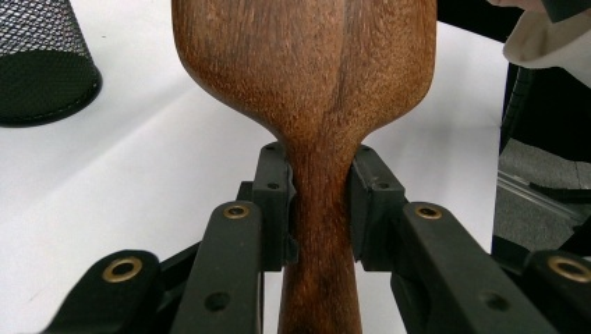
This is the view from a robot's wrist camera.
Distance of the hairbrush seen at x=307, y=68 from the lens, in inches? around 3.3 inches
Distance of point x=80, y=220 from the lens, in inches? around 6.5 inches
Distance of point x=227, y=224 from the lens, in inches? around 2.7 inches
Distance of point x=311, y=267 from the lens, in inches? around 3.3 inches
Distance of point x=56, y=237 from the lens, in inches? around 6.2 inches
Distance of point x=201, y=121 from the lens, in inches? around 8.9 inches
